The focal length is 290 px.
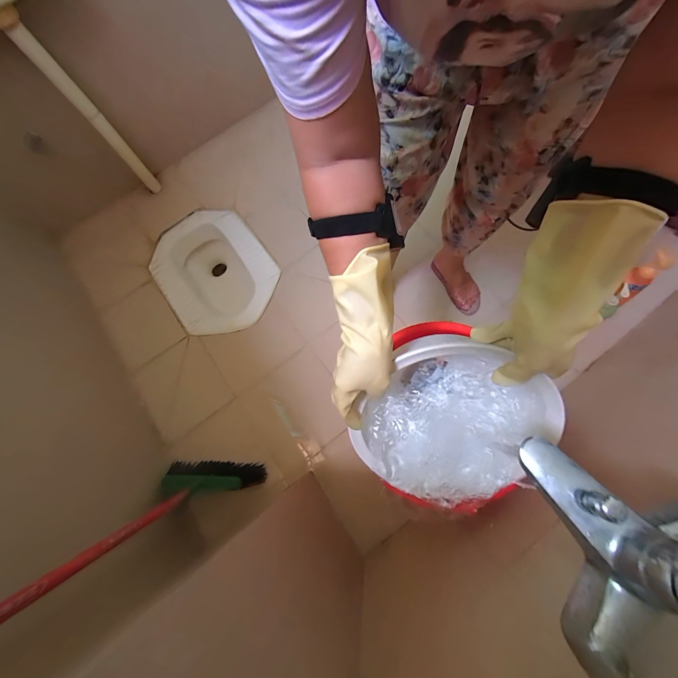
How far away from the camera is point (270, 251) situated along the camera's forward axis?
3.753ft

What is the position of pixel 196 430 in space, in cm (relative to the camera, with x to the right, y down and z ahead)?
(-45.0, 28.9, 91.1)

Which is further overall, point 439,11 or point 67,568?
point 67,568

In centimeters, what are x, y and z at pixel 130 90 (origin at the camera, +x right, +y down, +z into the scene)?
(-81.2, -96.9, 112.6)

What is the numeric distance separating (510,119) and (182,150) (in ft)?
4.874

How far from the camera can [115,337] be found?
120.1 centimetres

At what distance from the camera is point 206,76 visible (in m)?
1.455

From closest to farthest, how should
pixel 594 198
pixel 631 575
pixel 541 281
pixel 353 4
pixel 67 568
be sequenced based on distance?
1. pixel 353 4
2. pixel 631 575
3. pixel 594 198
4. pixel 541 281
5. pixel 67 568

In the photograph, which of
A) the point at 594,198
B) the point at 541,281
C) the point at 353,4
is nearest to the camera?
the point at 353,4

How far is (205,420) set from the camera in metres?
0.929

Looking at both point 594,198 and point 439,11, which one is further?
point 594,198

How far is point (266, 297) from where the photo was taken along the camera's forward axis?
3.527 feet

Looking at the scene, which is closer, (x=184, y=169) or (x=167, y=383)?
(x=167, y=383)

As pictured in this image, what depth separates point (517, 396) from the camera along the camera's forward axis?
0.458m

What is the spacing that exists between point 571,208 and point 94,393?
5.281 feet

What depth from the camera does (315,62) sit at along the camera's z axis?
0.204 meters

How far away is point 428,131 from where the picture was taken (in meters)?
0.481

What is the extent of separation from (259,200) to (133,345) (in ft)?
2.788

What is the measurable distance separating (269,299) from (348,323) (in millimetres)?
784

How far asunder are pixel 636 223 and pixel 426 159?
36.5 cm

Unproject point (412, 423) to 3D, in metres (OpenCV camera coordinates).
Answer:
(0.121, 0.140, 0.476)

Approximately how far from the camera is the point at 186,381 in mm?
995

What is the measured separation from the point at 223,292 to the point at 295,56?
4.087 ft
